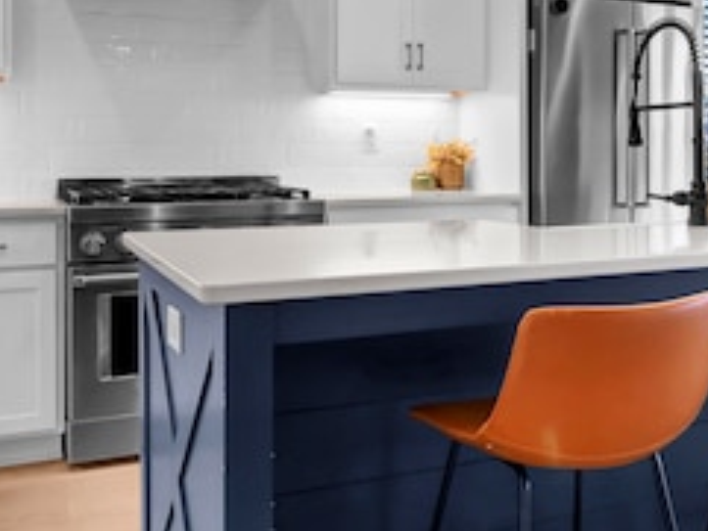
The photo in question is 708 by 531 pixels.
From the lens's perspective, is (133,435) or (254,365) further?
(133,435)

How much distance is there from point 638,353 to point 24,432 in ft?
9.11

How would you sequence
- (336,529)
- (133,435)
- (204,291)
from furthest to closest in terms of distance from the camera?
(133,435)
(336,529)
(204,291)

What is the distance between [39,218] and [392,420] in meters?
2.12

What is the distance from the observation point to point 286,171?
188 inches

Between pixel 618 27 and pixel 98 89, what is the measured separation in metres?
2.32

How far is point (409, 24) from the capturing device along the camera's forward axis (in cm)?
457

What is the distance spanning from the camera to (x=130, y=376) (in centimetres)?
397

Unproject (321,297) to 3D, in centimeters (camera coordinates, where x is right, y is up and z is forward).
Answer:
(-5, -5, 181)

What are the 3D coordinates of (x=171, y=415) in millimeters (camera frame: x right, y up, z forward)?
(-368, -303, 2242)

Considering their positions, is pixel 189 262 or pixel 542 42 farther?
pixel 542 42

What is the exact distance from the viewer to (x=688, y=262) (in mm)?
2047

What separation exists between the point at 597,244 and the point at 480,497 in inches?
24.0

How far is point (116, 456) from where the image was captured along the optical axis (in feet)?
13.1

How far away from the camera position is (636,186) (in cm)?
458

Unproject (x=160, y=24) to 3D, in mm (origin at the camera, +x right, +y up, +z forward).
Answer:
(-834, 1058, 4517)

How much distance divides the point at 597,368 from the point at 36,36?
334 centimetres

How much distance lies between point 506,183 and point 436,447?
2545 millimetres

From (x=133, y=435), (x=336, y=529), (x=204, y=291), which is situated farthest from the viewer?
(x=133, y=435)

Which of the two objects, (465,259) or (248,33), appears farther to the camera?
(248,33)

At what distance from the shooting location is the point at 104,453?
3983 millimetres

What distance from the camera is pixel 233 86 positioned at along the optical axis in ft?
15.3

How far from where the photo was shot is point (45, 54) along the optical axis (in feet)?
14.3
